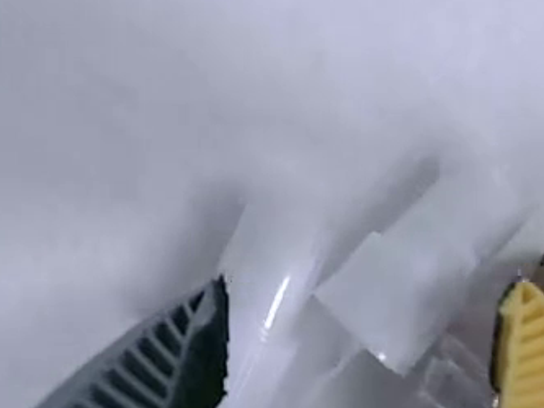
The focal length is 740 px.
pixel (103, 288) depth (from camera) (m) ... 0.146
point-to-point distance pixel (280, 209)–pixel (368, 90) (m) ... 0.029
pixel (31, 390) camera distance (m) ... 0.149
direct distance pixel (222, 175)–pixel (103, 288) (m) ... 0.032
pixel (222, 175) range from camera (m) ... 0.143
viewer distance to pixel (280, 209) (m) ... 0.145
